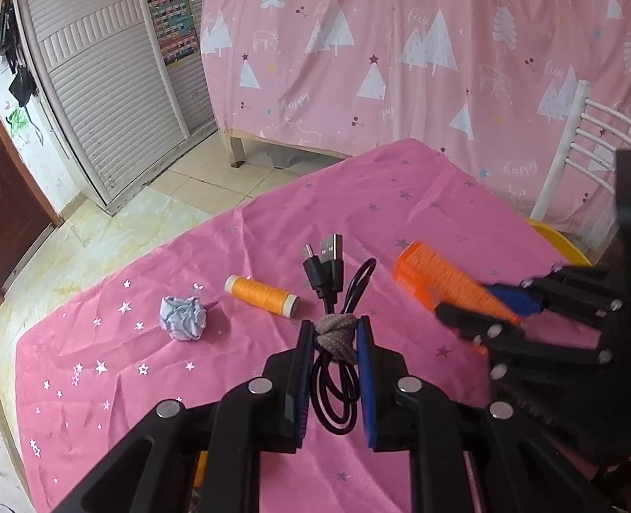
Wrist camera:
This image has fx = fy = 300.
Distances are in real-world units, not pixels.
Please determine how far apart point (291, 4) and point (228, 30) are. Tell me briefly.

Between point (291, 4) and point (228, 30), the distance is 35.5 centimeters.

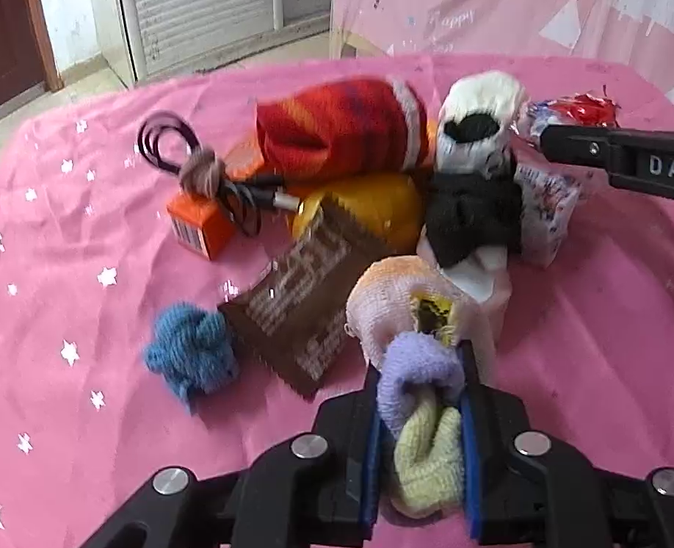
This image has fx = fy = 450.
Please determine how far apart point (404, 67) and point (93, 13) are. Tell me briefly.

Between point (404, 67) and point (93, 13), the distance is 229.4 centimeters.

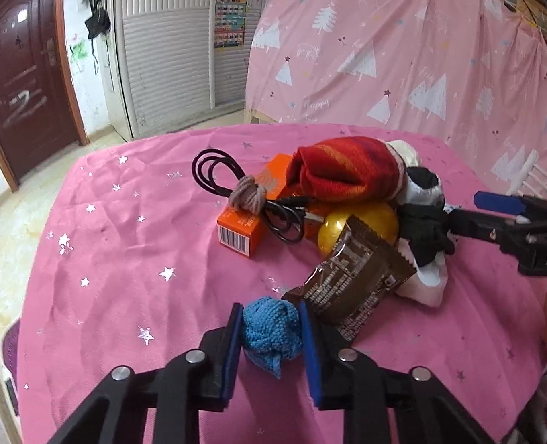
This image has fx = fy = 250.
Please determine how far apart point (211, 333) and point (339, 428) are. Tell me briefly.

Between point (211, 333) and point (339, 428), the distance is 8.1 centimeters.

